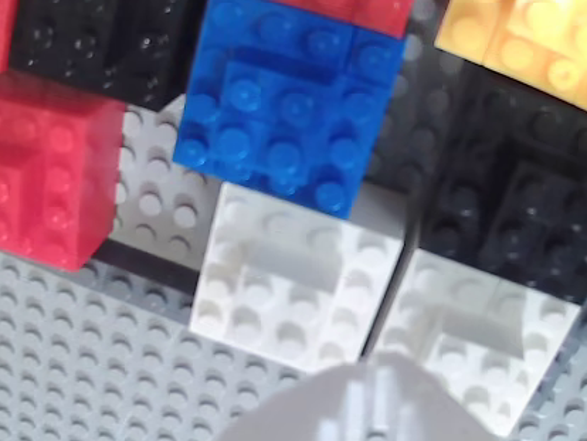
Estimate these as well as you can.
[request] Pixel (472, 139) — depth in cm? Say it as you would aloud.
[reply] twelve centimetres
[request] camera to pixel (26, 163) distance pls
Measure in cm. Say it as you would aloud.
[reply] thirteen centimetres
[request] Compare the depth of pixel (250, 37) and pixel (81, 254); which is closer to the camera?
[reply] pixel (250, 37)
